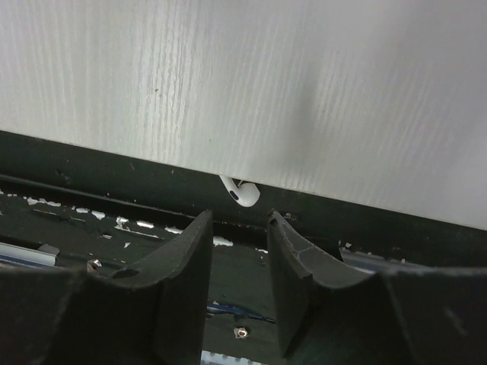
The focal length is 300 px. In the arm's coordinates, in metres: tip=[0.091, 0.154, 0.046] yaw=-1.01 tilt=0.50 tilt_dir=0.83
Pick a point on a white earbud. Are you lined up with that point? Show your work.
White earbud: pixel (246, 194)
Spot straight below the gripper: (249, 185)
Gap right in the image ≈ -0.003 m
Gap up in the image ≈ -0.010 m
Image right, in the arm's axes = (cos(yaw), sin(yaw)) = (cos(-1.01), sin(-1.01)) = (0.532, -0.847)
Image up, in the arm's axes = (-sin(yaw), cos(yaw)) = (0.847, 0.532)
Move = gap right × image right + gap up × image up = -0.003 × (0.532, -0.847) + (-0.010) × (0.847, 0.532) = (-0.010, -0.003) m
New position = tip + move = (0.091, 0.154) + (-0.010, -0.003) = (0.081, 0.151) m
Distance to move = √((-0.010)² + (-0.003)²) = 0.010 m
Lined up (within 0.02 m)? 0.010 < 0.02, so yes
